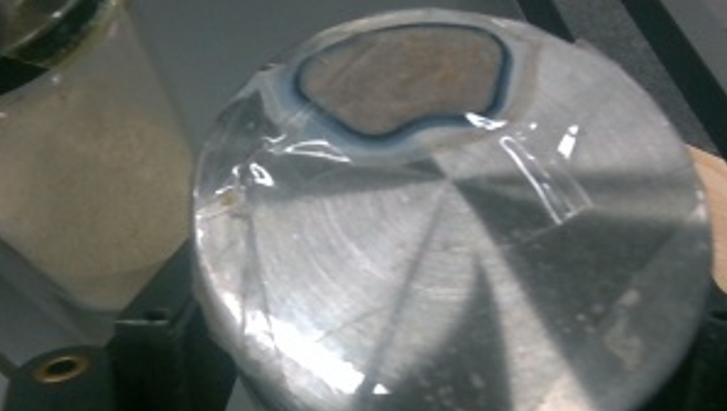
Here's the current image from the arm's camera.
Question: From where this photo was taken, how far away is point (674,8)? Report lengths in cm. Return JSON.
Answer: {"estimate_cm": 14.3}

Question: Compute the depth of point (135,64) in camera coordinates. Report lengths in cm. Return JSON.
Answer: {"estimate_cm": 11.1}

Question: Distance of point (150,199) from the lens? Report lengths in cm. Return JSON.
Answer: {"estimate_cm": 12.8}

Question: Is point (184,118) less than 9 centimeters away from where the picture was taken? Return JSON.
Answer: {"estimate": false}

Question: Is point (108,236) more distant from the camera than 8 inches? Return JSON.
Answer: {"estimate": false}

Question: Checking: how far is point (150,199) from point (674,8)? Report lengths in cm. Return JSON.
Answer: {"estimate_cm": 14.4}

